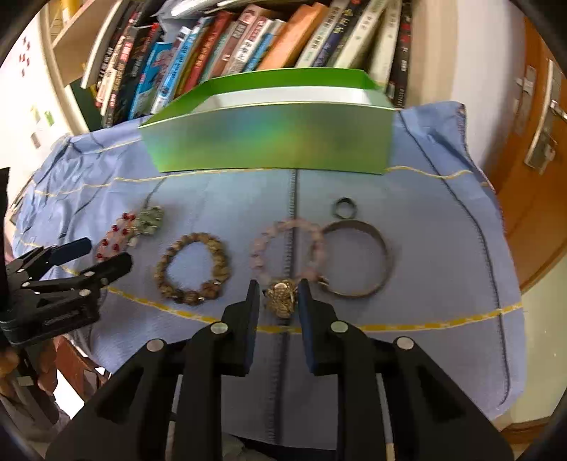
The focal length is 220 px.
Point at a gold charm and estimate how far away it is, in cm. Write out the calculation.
Pixel: (280, 295)
Edges: (279, 280), (279, 317)
Apparent size = 317 - 280 = 37 px
True size ~ 2.3 cm
Distance from the camera = focal length * true size / apparent size = 220 * 2.3 / 37 = 13.7 cm
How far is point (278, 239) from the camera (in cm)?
16.8
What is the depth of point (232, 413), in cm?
9.0
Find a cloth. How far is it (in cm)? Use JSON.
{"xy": [452, 293], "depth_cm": 11.3}
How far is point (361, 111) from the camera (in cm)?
15.3
